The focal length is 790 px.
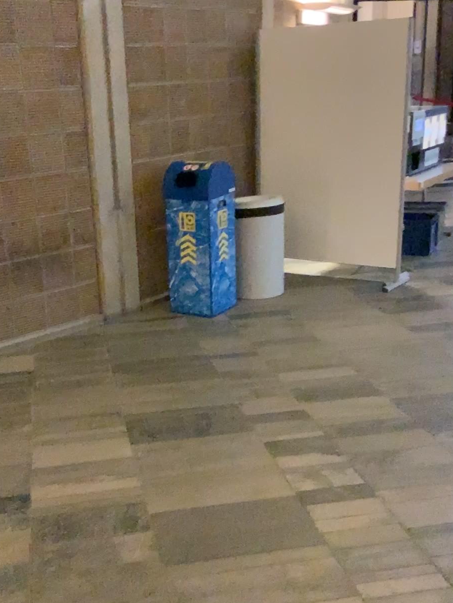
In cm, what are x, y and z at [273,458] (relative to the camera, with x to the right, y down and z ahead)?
(21, 69, 348)

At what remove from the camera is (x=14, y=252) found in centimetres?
495

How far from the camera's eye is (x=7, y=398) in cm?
420

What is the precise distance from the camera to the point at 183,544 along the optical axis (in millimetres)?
2829

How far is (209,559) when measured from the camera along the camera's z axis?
2738mm

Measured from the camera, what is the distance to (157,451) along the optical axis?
357cm

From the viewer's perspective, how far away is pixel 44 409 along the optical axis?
404cm

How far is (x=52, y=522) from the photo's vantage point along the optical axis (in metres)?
2.98

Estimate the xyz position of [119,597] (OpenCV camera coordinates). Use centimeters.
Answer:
(-35, 96, 253)

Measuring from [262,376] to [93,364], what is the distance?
1.01 meters

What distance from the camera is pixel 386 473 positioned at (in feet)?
10.9

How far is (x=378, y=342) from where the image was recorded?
4931 millimetres

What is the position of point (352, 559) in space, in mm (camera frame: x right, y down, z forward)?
(434, 892, 2723)
